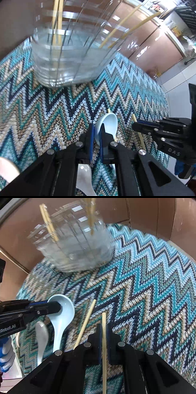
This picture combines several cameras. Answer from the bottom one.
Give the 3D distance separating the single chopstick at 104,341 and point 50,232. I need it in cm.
I'd say 18.3 centimeters.

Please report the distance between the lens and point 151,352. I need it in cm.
5.7 centimeters, roughly.

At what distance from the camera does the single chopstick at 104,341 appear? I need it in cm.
I'd estimate 11.2 centimeters.

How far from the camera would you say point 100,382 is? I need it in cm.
Point 100,382 sits about 10.2 centimeters away.

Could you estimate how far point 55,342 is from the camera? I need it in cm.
13.9 centimeters or so.

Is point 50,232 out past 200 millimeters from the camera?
no

